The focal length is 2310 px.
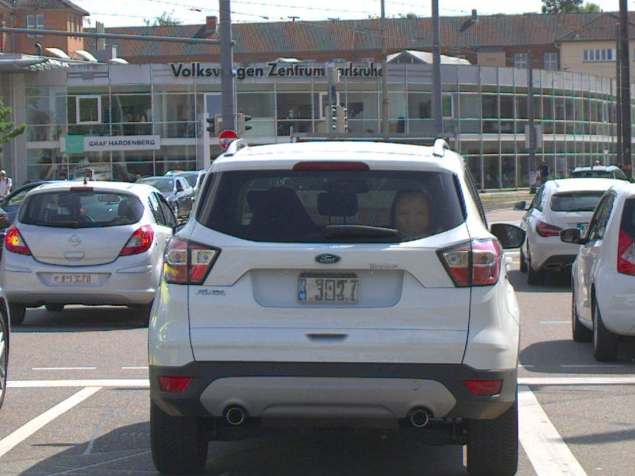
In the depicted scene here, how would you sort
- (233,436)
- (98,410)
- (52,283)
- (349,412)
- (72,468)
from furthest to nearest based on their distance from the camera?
1. (52,283)
2. (98,410)
3. (72,468)
4. (233,436)
5. (349,412)

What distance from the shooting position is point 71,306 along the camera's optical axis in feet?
77.6

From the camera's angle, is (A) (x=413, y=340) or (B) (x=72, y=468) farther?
(B) (x=72, y=468)

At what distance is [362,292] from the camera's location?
10577 mm

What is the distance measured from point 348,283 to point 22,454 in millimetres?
2950

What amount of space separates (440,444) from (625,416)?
4.11 metres

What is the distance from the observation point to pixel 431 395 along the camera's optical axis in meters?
10.5

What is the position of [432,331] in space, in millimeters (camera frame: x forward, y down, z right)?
(10536, 420, 517)

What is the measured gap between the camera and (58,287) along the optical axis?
22988mm

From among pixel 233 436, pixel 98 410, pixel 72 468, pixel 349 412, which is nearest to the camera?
pixel 349 412

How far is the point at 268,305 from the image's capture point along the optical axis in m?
10.6

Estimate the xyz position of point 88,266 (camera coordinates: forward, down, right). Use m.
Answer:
(23.03, 0.28, -2.28)

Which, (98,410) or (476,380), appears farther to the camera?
(98,410)

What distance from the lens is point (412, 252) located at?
10.5 metres

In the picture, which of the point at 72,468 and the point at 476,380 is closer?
the point at 476,380

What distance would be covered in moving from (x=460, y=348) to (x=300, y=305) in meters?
0.76

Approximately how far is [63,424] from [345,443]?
347cm

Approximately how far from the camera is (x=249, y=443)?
36.7 ft

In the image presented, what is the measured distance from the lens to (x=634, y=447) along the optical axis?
13.2 metres

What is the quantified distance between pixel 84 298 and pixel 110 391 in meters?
6.73

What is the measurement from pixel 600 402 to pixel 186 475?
536cm

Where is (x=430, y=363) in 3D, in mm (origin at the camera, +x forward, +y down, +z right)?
(10489, 563, 509)

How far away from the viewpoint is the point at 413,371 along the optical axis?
34.5 ft
